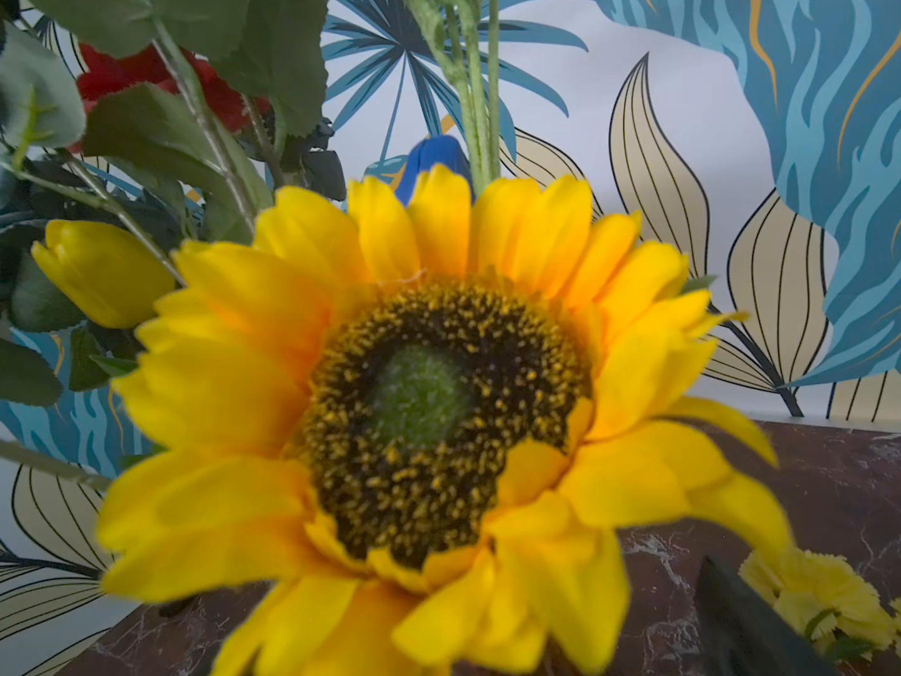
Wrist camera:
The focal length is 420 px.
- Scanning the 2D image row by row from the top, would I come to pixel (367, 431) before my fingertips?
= yes
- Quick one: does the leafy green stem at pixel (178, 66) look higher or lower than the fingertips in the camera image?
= higher
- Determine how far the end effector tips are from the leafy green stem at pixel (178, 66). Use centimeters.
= 17.7
